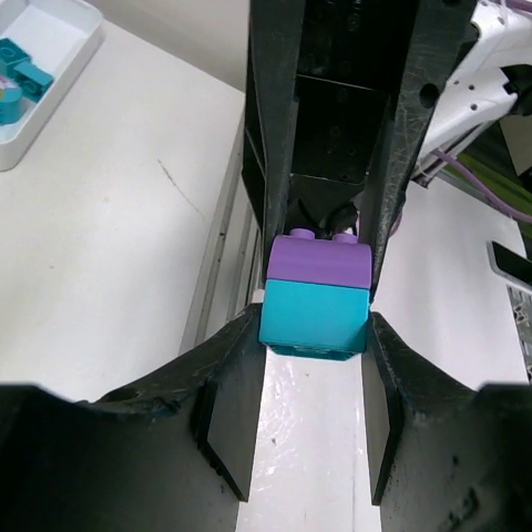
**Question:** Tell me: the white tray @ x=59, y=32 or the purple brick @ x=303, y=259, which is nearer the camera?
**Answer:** The purple brick is closest.

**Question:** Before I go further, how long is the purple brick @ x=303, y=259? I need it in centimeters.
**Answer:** About 3.2 centimeters, I think.

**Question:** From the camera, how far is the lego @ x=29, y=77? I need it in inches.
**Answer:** 18.1 inches from the camera.

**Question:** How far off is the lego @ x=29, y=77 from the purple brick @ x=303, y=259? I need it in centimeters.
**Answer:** About 49.3 centimeters.

